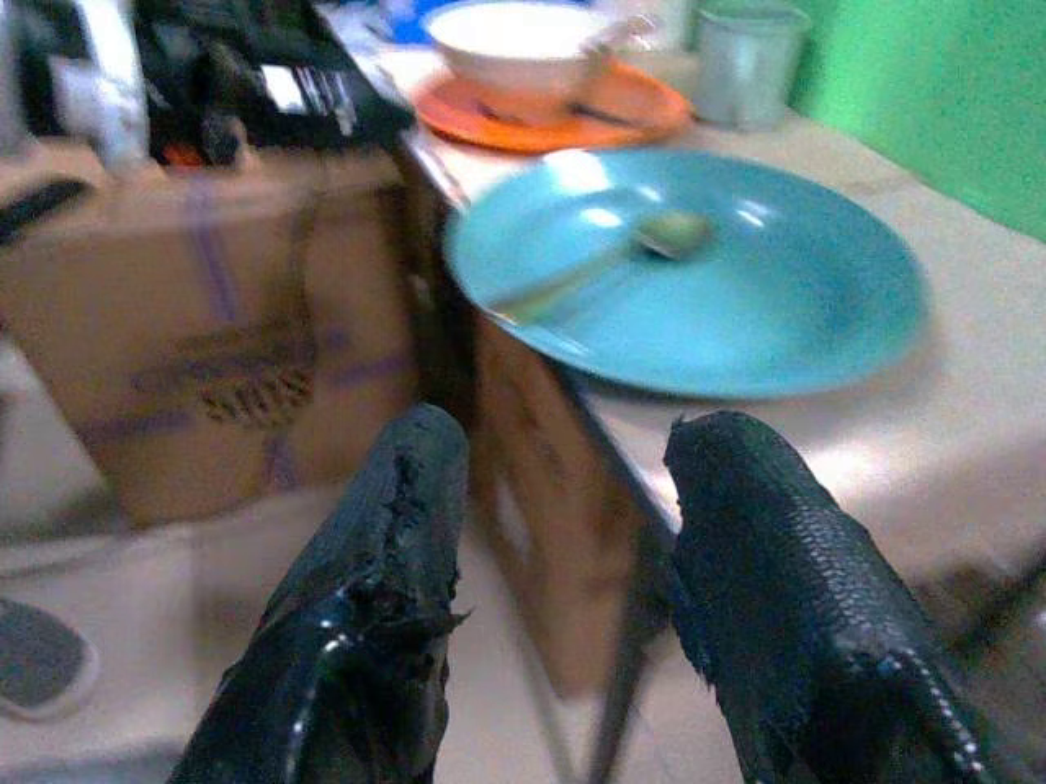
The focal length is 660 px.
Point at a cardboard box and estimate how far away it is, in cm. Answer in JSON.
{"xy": [208, 319], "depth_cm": 83.5}
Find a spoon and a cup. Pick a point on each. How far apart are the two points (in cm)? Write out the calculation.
Spoon: pixel (670, 236), depth ~ 35.4 cm
Cup: pixel (749, 40), depth ~ 48.1 cm
Gap across the image ~ 19.4 cm
Depth gap = 48.1 - 35.4 = 12.7 cm
Total distance = sqrt(gap across the image**2 + depth gap**2) = sqrt(19.4**2 + 12.7**2) = 23.2 cm
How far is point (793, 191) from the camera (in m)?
0.375
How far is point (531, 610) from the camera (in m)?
0.847
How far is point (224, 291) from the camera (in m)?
0.822
